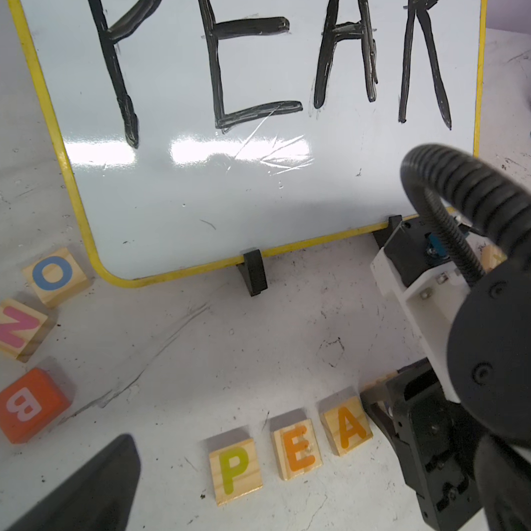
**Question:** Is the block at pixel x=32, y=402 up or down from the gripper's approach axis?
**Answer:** Down

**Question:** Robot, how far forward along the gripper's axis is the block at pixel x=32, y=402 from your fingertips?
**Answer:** ~86 millimeters

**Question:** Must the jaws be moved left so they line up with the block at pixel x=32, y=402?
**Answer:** Yes

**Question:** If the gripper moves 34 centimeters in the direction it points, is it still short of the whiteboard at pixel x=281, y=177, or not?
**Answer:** No

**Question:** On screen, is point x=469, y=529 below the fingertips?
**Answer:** Yes

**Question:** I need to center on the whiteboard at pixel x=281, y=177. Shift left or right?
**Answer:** Left

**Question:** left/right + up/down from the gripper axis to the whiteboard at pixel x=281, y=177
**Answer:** Left: 24 millimeters / up: 25 millimeters

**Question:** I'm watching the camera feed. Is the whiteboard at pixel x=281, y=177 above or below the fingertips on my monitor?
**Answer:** Above

